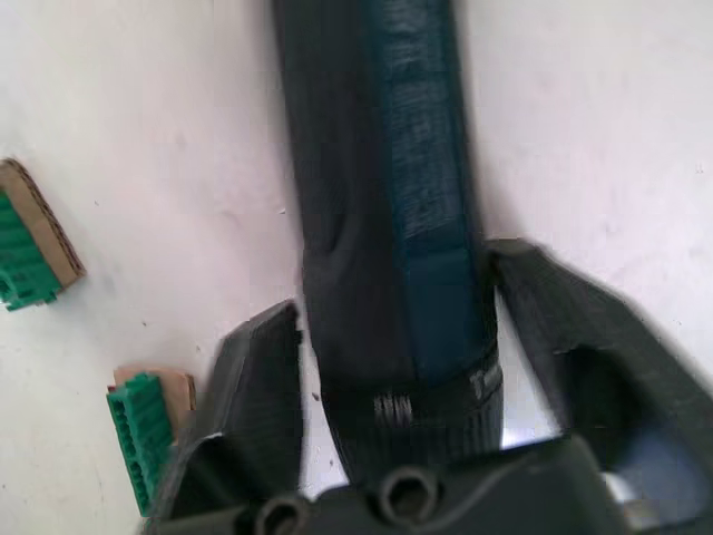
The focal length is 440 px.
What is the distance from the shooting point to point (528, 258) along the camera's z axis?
0.083 m

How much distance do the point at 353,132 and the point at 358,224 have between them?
0.051 feet

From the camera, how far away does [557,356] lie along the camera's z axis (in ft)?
0.210

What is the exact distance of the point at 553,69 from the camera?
97 millimetres

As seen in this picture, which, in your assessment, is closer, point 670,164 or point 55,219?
point 670,164

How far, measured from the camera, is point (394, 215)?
2.92 inches

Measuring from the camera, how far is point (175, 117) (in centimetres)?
11.8

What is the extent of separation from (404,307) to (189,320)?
8.2 cm

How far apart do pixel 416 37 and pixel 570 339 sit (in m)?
0.054

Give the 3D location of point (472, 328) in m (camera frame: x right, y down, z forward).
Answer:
(0.022, 0.012, 0.084)

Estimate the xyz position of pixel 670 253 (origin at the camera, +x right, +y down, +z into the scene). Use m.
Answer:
(0.075, -0.002, 0.103)

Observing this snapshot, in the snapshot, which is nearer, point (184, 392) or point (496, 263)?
point (496, 263)

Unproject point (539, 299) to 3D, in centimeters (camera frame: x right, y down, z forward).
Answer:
(3.1, 0.6, 7.3)

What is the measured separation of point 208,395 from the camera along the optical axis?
0.070 m

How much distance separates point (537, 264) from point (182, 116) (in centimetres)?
9.7

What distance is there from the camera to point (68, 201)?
13.3 centimetres

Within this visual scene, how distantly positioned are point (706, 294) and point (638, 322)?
0.058 meters

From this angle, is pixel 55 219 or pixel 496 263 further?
pixel 55 219

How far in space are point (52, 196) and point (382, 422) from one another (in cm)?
12.3

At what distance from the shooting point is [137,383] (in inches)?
5.32

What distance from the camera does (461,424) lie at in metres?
0.085
